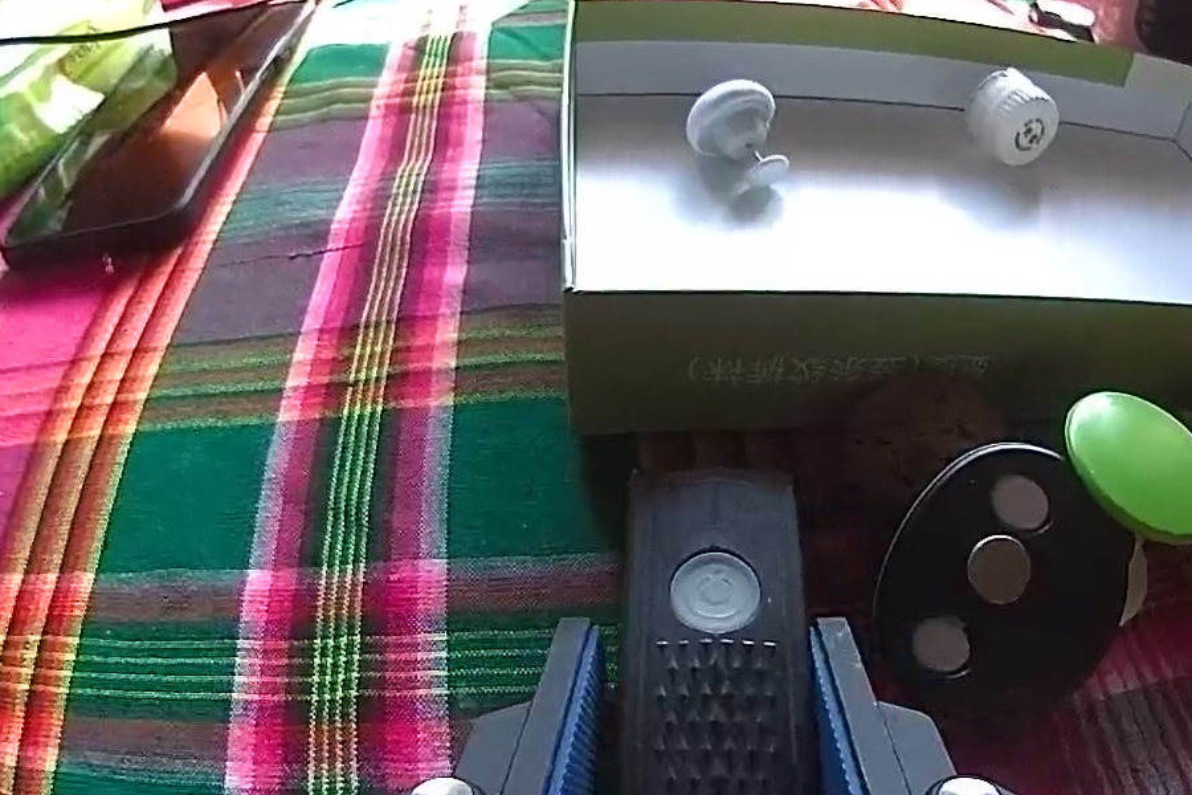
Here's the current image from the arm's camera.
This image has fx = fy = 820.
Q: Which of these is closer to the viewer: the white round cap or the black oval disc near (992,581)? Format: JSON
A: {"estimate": "black oval disc"}
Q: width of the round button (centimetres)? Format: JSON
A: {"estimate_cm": 1.3}
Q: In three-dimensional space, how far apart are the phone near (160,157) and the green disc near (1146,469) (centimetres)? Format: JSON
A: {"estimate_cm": 27.6}
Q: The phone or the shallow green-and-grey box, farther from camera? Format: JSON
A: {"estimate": "phone"}
